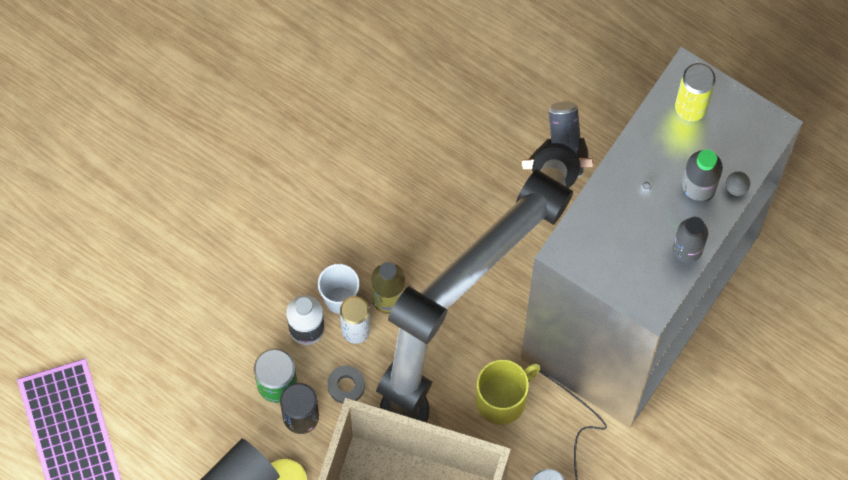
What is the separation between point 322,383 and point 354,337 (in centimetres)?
10.5

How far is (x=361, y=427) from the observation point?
16.141ft

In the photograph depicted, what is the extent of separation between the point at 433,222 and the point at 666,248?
75.7 cm

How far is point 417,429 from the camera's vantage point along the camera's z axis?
15.756 feet

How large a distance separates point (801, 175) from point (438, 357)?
76.3cm

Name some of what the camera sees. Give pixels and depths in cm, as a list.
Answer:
- bottle (690, 240): 438.3 cm

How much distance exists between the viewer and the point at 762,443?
5010 mm

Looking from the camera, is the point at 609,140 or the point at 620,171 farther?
the point at 609,140

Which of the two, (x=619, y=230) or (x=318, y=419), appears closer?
(x=619, y=230)

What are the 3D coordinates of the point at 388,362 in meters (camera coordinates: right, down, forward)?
(-0.065, 0.223, 5.054)

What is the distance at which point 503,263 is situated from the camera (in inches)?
201.25

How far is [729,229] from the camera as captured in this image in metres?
4.49

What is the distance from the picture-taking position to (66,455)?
4981mm

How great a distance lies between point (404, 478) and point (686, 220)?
872 millimetres

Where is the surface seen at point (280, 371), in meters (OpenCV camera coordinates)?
(-0.256, 0.234, 4.934)

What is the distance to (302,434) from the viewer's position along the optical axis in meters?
5.01

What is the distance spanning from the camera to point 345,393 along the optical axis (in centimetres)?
501.6
